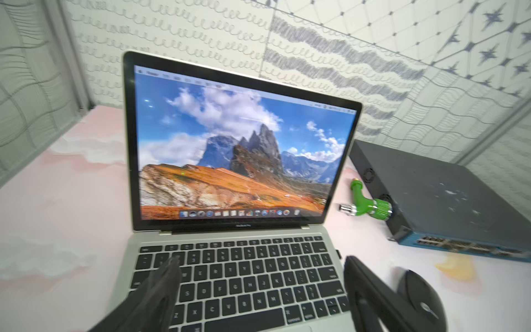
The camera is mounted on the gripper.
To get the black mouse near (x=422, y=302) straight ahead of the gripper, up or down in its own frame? down
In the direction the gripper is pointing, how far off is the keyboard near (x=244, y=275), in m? 0.095 meters
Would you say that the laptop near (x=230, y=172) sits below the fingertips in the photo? no
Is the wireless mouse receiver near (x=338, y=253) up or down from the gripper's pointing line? down
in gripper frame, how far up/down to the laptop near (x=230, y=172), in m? down by 0.036 meters
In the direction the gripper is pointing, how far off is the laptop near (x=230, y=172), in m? 0.155 meters
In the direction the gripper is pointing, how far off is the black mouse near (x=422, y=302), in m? 0.098 meters
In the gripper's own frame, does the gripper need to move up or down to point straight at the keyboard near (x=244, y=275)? down
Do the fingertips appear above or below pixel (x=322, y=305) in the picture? above
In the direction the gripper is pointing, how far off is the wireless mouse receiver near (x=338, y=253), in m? 0.153 meters
